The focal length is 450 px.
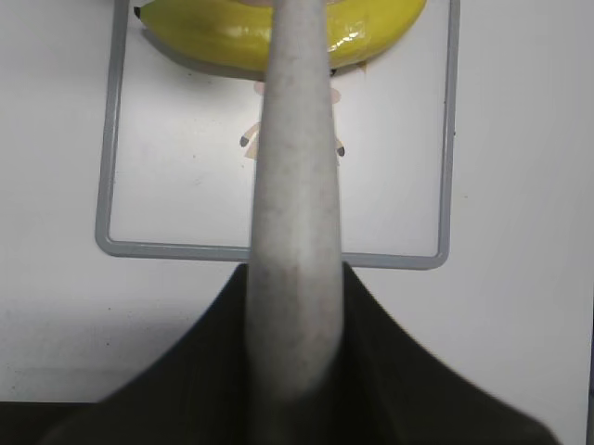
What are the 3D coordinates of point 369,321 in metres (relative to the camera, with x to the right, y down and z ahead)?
(0.014, 0.023, 0.089)

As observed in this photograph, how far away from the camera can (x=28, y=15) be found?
268mm

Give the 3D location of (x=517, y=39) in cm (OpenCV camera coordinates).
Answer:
(15.1, -11.5, 31.8)

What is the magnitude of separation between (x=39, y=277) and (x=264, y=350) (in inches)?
8.96

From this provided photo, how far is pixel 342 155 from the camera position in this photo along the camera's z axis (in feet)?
0.953

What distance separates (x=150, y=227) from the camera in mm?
269

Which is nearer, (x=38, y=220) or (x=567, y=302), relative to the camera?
(x=38, y=220)

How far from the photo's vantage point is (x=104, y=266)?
270 mm

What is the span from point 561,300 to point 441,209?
4.35 inches

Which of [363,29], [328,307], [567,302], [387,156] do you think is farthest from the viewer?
[567,302]

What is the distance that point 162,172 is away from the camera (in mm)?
272

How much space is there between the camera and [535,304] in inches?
12.39

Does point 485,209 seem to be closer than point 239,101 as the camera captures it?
No

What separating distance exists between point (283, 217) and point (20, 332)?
0.240 m

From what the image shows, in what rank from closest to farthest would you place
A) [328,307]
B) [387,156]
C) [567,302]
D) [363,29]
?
[328,307] < [363,29] < [387,156] < [567,302]

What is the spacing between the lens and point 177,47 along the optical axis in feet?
0.851

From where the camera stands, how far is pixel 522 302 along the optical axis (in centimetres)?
31.3

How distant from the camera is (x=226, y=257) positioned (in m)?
0.276

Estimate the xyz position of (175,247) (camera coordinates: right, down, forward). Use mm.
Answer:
(-73, 25, 271)

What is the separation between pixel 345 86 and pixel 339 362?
0.232m

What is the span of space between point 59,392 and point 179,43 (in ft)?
0.689

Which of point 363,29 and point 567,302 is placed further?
point 567,302

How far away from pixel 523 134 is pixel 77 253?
0.299 metres
